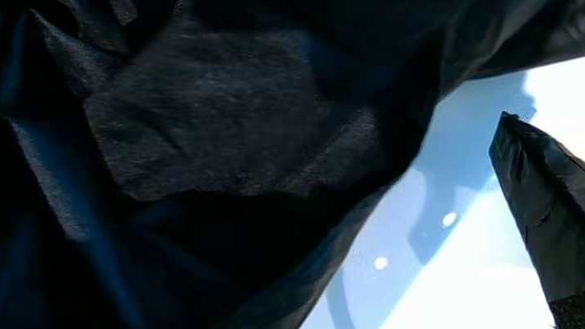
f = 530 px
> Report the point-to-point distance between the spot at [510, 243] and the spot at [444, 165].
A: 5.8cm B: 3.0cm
A
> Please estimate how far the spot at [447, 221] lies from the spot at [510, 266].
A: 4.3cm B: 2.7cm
A
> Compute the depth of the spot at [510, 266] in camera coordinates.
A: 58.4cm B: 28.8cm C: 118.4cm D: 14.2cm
B
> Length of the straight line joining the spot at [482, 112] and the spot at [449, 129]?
1.6cm
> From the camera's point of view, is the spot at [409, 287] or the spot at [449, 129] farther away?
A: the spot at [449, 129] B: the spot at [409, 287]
B
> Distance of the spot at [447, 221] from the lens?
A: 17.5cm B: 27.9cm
B
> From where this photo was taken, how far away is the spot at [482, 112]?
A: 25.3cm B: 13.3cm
A
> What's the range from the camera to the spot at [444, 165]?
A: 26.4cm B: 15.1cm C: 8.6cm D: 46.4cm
A
